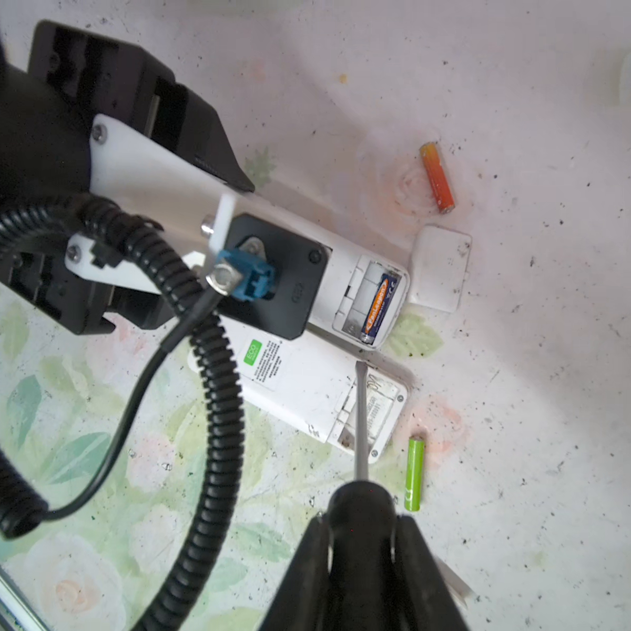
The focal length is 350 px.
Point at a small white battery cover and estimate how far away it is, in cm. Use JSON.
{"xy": [439, 264], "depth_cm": 23.1}
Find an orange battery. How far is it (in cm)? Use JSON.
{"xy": [428, 152], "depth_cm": 22.9}
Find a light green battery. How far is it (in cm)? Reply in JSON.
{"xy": [414, 461], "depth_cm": 22.7}
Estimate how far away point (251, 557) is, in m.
0.240
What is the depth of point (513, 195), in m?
0.235
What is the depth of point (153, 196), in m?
0.121
